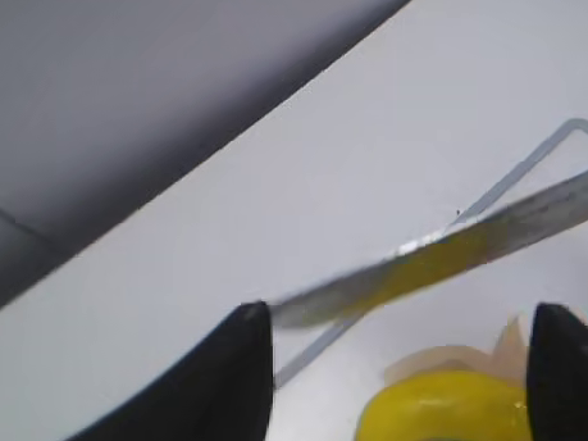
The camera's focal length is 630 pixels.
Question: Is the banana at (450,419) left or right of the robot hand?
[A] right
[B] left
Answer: A

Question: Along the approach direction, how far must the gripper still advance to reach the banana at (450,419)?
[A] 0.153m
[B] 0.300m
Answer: A

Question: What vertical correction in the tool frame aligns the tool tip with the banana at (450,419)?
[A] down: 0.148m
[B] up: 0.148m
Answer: A

